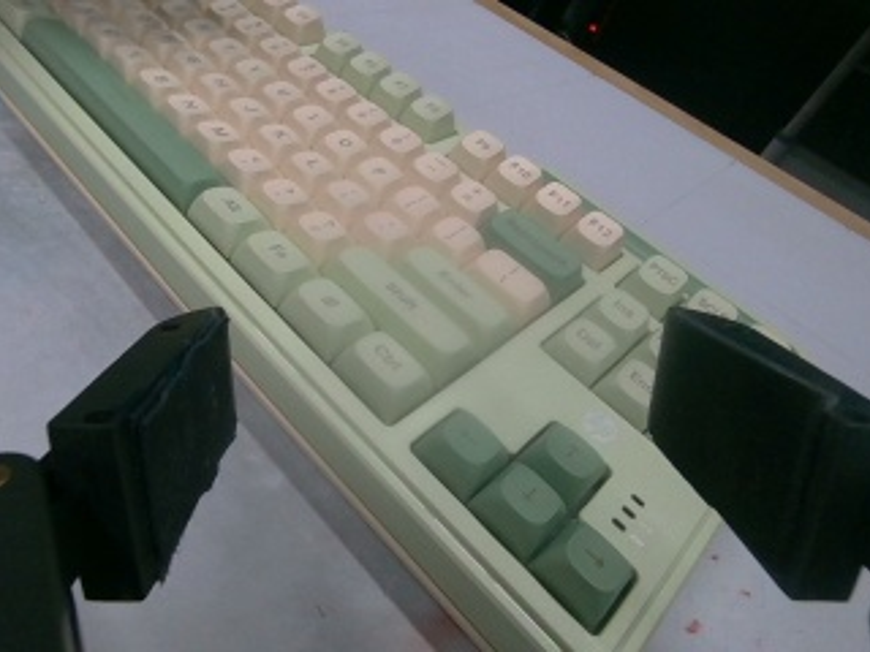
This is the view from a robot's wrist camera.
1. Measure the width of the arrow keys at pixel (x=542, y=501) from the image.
About 1.7 centimetres.
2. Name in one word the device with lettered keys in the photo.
Keyboard
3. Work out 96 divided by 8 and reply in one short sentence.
96 divided by 8 is 12.
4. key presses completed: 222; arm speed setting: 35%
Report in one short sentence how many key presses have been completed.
222 key presses have been completed.
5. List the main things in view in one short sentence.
A green and pink keyboard, a pale tabletop and two black gripper jaws are in view.
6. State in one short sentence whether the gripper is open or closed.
The gripper is open.
